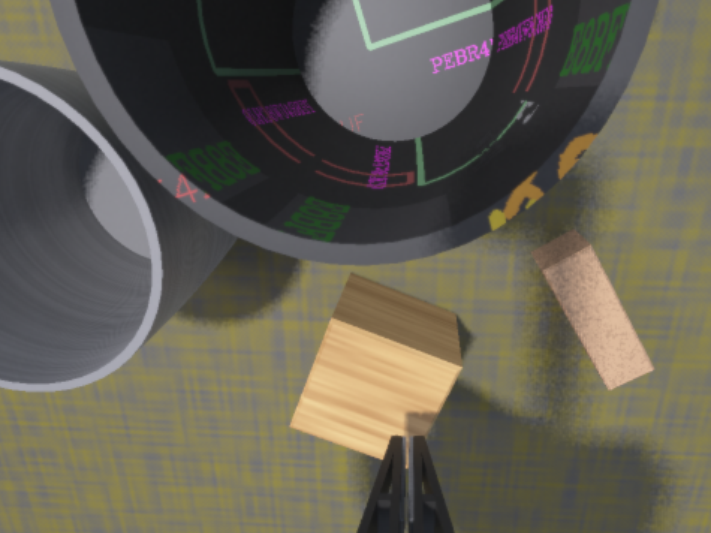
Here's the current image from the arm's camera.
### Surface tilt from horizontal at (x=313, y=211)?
about 88°

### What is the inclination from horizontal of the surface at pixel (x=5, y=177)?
about 85°

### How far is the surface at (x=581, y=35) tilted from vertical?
about 2°

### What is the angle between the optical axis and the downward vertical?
about 20°

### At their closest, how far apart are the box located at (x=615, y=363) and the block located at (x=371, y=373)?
about 39 millimetres

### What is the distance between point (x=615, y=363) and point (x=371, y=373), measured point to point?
about 94 millimetres

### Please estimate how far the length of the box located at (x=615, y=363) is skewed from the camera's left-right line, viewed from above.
about 56°

